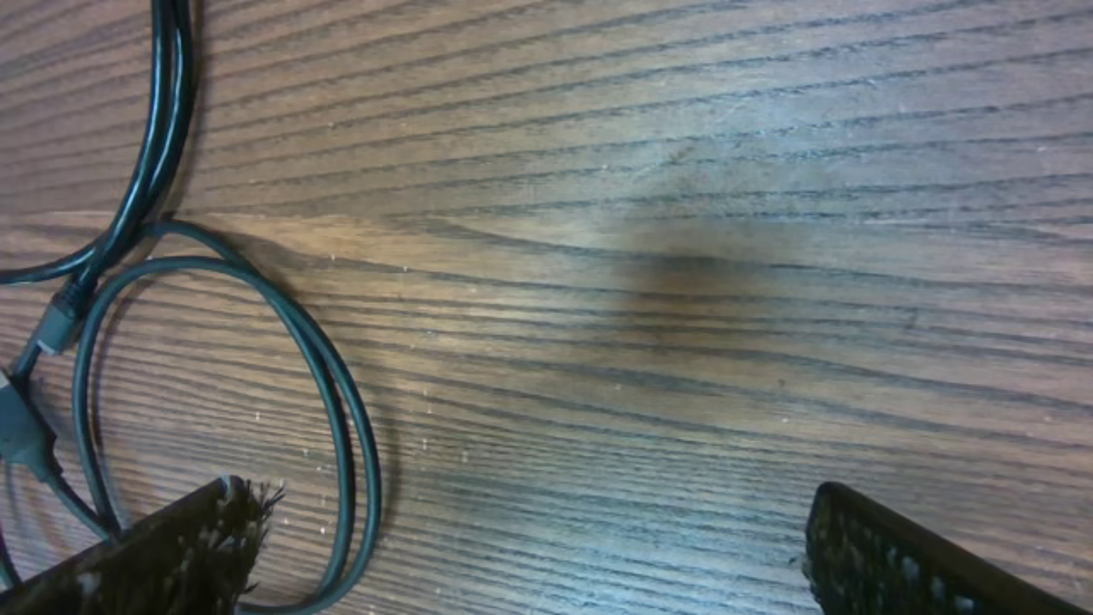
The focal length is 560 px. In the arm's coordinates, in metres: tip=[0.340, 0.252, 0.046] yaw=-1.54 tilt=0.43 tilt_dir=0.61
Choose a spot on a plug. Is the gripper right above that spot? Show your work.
Plug: at (28, 436)
Spot straight below the gripper: (591, 421)
Offset right in the picture ≈ -0.205 m
Offset up in the picture ≈ -0.022 m
Picture right, in the arm's axes = (cos(yaw), sin(yaw)) = (cos(-1.54), sin(-1.54)) = (0.031, -1.000)
Picture up, in the arm's axes = (-sin(yaw), cos(yaw)) = (1.000, 0.031)
Move = offset right × picture right + offset up × picture up = -0.205 × (0.031, -1.000) + (-0.022) × (1.000, 0.031) = (-0.028, 0.204) m
New position = tip + move = (0.340, 0.252) + (-0.028, 0.204) = (0.312, 0.456) m
Distance to move = √((-0.028)² + 0.204²) = 0.206 m
Lined up (within 0.02 m)? 0.206 ≥ 0.02, so no
